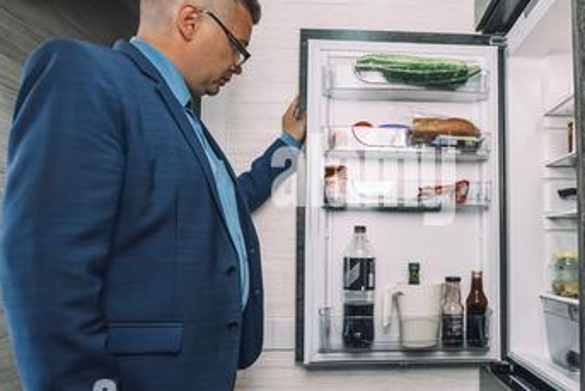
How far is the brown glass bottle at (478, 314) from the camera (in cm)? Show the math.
Edges: (477, 270), (477, 348)
Real span: about 17.1 cm
Span in the image = 348 - 270 = 78 px
Focal length: about 520 px
Depth = focal length * real span / span in the image = 520 * 17.1 / 78 = 114.0 cm
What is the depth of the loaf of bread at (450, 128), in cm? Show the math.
Edges: (409, 129), (479, 129)
Real span: about 15.1 cm
Span in the image = 479 - 409 = 70 px
Depth = focal length * real span / span in the image = 520 * 15.1 / 70 = 112.2 cm
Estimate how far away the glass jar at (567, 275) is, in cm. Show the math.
Edges: (565, 252), (565, 296)
Real span: about 9.0 cm
Span in the image = 296 - 252 = 44 px
Depth = focal length * real span / span in the image = 520 * 9.0 / 44 = 106.4 cm
